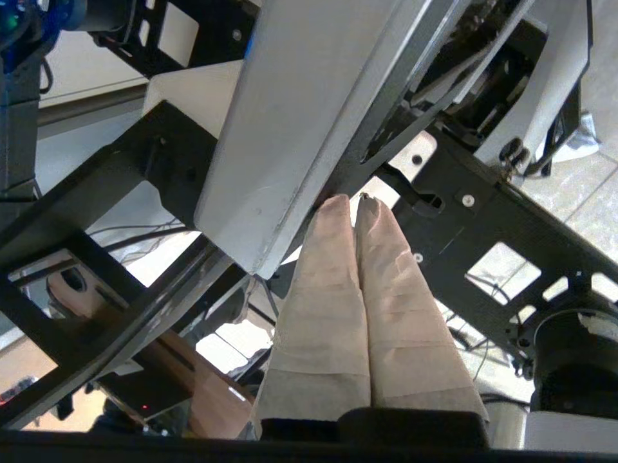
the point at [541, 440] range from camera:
309 millimeters.
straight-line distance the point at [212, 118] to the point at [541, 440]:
332 millimeters.
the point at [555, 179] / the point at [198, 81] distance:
1032 millimeters.
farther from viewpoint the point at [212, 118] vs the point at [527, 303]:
The point at [527, 303].
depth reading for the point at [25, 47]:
405 millimeters.
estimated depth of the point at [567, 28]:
669 millimeters.
